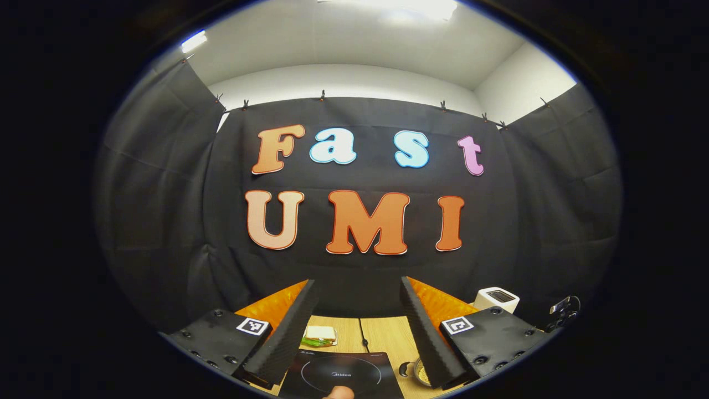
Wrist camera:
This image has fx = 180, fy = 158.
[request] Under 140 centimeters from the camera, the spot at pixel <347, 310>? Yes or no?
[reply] yes
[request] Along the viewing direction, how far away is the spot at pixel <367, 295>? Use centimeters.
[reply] 72.3 centimeters
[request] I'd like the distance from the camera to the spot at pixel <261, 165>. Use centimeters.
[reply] 82.2 centimeters
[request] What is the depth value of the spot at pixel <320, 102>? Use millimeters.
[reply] 963 millimeters
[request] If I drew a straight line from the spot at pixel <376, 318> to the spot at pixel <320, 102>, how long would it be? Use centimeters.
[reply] 142.1 centimeters
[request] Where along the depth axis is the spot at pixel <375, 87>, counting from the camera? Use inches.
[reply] 68.7 inches
